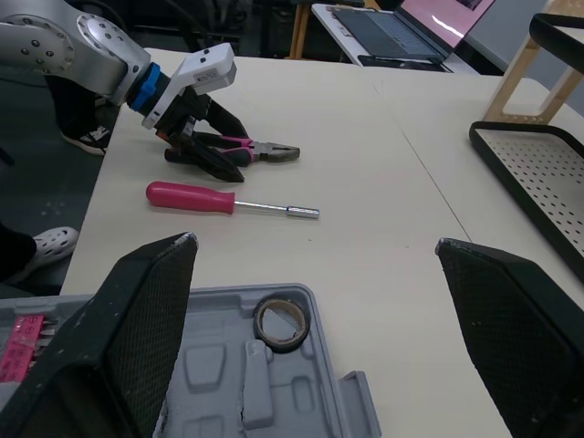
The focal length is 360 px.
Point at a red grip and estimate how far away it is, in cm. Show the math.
Position in the image: (171, 195)
Opposite edges: (146, 192), (234, 202)
Span in pixels = √((234 - 146)² + (202 - 192)²) = 89 px
Actual span ≈ 8.4 cm
Depth = focal length · actual span / span in pixels = 360 · 8.4 / 89 = 34.0 cm
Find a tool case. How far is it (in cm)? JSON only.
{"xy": [181, 390], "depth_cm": 23.5}
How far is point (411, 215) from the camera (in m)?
0.395
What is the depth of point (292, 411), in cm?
23.5
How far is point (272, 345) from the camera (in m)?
0.259
